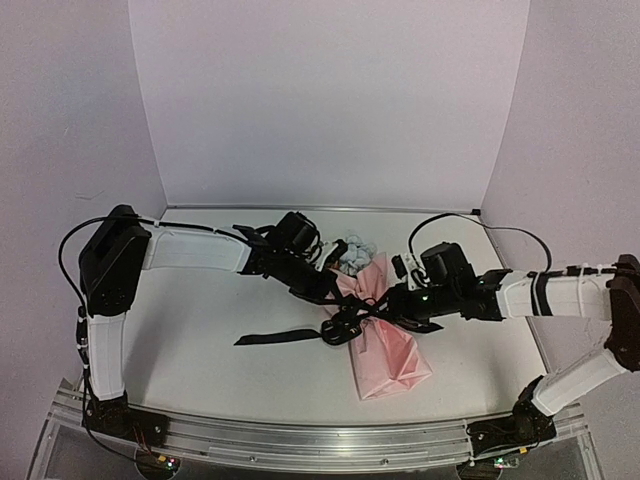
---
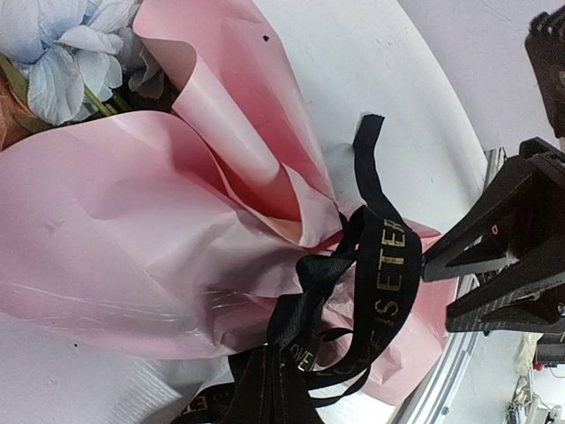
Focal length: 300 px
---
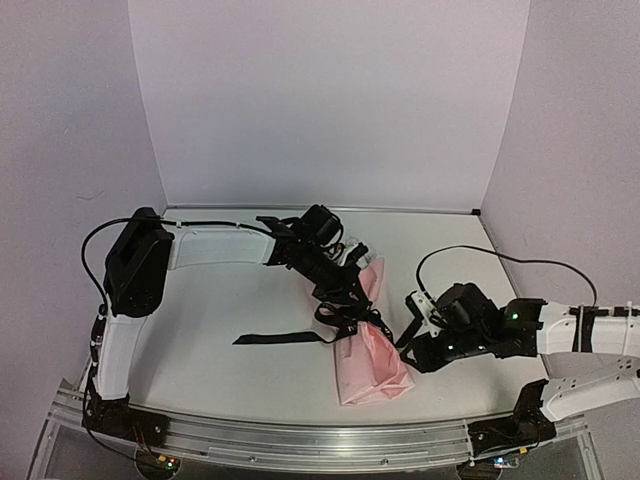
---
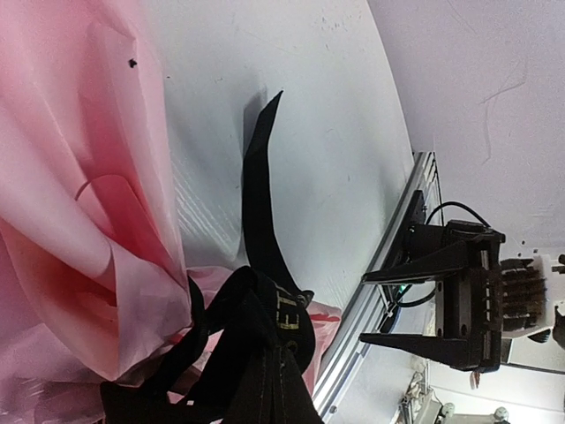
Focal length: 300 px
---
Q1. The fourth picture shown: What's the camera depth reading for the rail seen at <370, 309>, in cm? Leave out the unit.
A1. 37.9

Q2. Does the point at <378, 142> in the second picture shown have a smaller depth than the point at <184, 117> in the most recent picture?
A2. no

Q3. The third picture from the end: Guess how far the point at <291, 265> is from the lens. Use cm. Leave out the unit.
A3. 11.5

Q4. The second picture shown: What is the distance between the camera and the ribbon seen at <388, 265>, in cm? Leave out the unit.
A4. 11.0

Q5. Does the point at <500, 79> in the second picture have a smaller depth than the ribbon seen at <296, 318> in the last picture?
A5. no

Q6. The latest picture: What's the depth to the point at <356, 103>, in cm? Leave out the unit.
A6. 33.9

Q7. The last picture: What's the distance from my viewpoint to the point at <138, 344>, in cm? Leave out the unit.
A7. 9.5

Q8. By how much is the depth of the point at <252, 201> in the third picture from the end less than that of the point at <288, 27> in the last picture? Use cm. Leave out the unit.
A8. 13.1

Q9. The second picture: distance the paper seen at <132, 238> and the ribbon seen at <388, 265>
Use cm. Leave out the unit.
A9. 9.2

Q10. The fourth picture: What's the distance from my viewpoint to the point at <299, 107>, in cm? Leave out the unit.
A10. 26.2

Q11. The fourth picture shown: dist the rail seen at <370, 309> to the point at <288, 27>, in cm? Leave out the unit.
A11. 35.3

